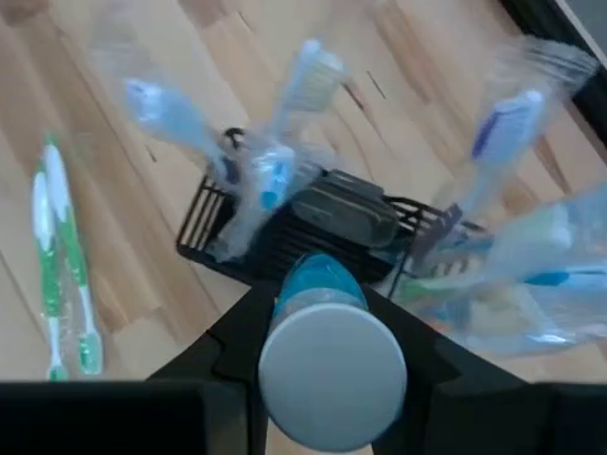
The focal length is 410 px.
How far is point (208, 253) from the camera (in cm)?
29.7
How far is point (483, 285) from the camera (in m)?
0.152
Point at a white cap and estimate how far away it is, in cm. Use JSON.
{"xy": [331, 368], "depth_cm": 6.5}
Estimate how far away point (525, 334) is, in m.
0.134
